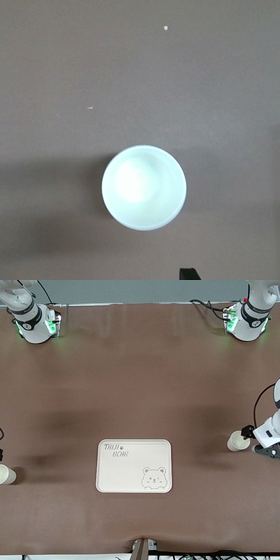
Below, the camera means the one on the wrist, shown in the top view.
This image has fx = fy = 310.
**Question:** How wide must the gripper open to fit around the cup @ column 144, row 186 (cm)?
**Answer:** Maybe 8 centimetres.

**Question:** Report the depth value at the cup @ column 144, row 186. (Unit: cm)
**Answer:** Roughly 35 centimetres.

